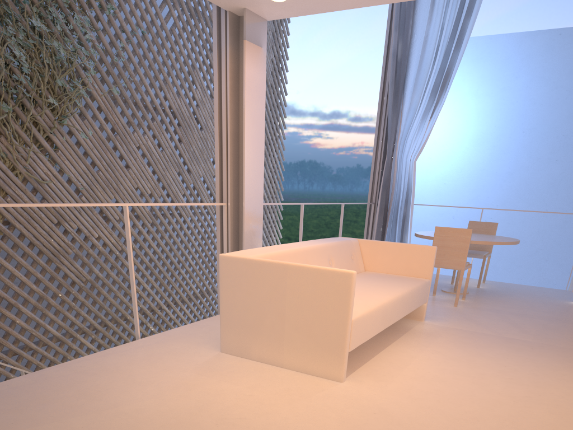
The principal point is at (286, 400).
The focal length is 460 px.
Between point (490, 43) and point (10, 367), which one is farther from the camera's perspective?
point (490, 43)

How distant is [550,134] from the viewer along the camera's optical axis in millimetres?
7726

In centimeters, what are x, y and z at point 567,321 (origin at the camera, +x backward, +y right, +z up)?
(-238, 146, 41)

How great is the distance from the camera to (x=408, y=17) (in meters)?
2.95

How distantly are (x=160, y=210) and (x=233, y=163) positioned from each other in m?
2.15

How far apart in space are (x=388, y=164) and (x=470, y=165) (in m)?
6.39

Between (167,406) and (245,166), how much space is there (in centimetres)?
123

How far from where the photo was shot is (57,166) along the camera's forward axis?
4.27m

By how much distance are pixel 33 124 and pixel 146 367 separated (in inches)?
87.1

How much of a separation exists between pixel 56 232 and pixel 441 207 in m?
7.94

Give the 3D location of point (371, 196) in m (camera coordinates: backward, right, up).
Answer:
(-3.53, 0.65, 1.56)

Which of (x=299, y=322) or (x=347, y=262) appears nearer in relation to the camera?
(x=299, y=322)

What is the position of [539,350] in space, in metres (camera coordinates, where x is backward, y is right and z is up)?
(-1.90, 1.04, 0.21)

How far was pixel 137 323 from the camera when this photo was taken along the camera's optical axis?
1778 mm

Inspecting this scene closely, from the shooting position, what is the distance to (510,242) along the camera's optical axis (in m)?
2.60

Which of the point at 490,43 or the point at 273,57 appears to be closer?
the point at 273,57

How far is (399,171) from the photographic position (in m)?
3.37

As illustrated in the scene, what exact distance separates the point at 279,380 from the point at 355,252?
1.04 meters

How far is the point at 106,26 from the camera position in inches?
117

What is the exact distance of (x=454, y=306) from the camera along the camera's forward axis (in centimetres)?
258

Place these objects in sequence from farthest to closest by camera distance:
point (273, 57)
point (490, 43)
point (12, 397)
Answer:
point (490, 43), point (273, 57), point (12, 397)

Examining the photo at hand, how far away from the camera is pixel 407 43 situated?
10.0 feet

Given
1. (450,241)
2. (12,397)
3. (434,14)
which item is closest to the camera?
(12,397)
